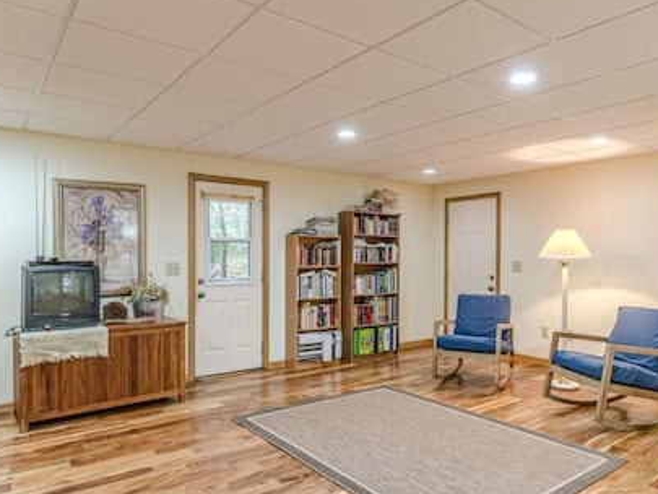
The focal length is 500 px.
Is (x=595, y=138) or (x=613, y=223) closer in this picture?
(x=595, y=138)

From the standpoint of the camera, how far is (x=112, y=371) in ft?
13.1

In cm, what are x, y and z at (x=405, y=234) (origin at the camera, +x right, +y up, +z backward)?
(105, 16, -666)

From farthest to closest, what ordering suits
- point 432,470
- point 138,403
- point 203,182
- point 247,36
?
point 203,182 → point 138,403 → point 432,470 → point 247,36

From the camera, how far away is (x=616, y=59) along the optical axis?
8.00ft

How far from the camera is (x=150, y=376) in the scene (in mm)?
4142

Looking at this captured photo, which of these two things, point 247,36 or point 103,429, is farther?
point 103,429

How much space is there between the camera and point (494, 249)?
19.8 ft

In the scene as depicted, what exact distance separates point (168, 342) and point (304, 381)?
1.42 meters

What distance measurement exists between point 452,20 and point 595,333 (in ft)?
13.4

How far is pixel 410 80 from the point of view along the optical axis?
2840 millimetres

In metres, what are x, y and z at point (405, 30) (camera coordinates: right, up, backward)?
(0.35, 0.96, -2.21)

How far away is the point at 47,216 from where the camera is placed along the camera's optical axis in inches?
172

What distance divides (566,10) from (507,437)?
2.61 metres

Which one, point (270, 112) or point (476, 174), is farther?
point (476, 174)

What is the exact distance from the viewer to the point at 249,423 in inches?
145

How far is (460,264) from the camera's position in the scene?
6516mm

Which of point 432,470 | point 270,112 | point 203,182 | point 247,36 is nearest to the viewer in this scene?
point 247,36

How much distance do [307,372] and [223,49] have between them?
12.0ft

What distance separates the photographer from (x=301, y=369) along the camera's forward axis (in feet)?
17.8

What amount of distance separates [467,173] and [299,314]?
2.58 m

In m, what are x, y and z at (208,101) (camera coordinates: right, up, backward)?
(-0.77, 0.95, -3.34)

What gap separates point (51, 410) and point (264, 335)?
2191 millimetres
